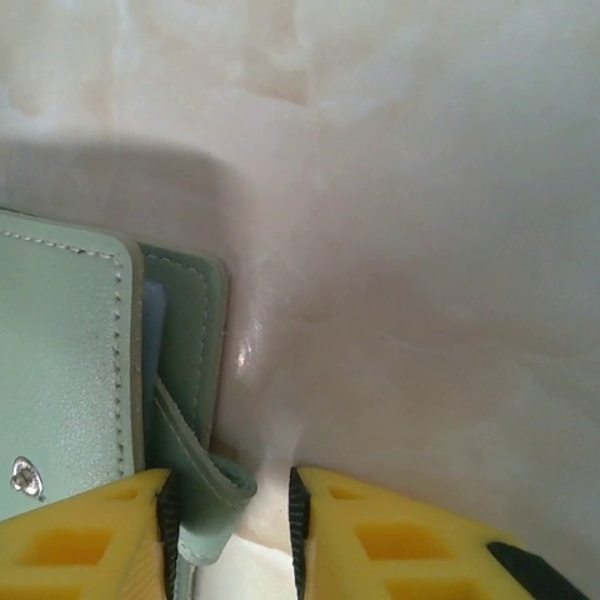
(1) Retreating from the card holder at pixel (x=38, y=361): gripper down or up in the image?
Solution: Down
(2) To reach the card holder at pixel (x=38, y=361), which way would the curled green strap at pixel (x=213, y=485) need to slide across the image, right or left?
Solution: Left
(3) When the card holder at pixel (x=38, y=361) is moved to the curled green strap at pixel (x=213, y=485), is the motion up or down in the image?
Solution: Down
